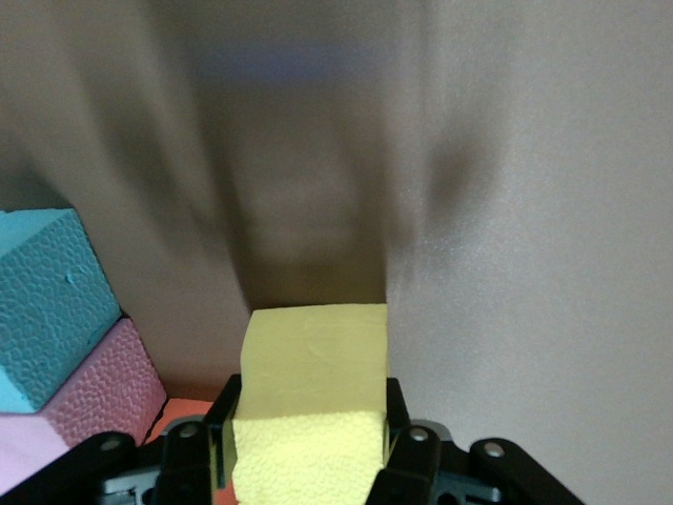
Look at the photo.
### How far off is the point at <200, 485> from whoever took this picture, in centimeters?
~8.7cm

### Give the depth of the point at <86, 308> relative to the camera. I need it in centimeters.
~18.0cm

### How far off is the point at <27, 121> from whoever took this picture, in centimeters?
~15.4cm

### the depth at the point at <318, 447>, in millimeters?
~130mm

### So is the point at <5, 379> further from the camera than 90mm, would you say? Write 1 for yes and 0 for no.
1

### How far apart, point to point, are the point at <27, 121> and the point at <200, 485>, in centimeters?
~15.0cm

